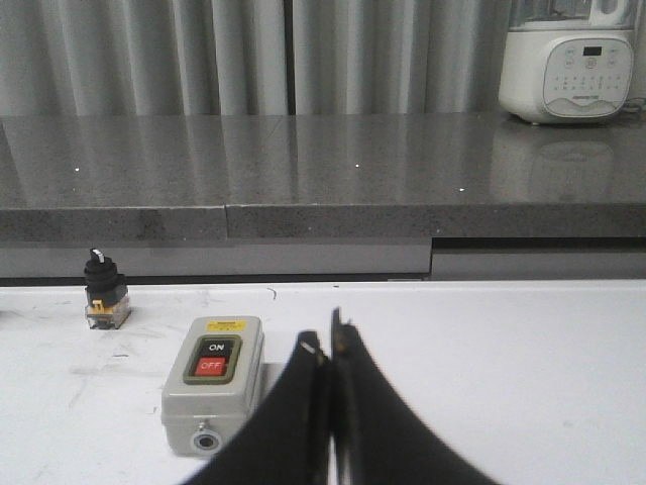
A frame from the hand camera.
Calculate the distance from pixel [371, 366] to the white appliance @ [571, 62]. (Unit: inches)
35.3
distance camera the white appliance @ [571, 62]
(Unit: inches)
32.7
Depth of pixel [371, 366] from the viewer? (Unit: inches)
3.7
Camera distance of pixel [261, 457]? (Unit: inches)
2.6
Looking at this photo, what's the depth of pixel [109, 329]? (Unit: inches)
18.9
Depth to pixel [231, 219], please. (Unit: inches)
21.0
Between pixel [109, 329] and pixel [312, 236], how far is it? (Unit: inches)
8.7
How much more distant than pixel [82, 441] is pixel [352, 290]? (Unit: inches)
7.7
